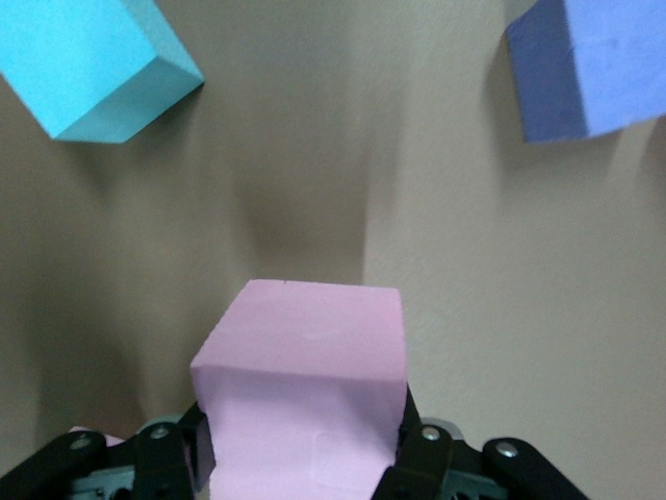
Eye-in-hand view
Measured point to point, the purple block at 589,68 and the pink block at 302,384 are 6 in apart.
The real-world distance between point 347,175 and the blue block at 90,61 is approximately 5 in.
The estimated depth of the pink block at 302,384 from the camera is 5 in.
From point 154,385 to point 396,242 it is 7 in.
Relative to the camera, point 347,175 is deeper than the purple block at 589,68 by 3 in.
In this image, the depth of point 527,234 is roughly 9 in.
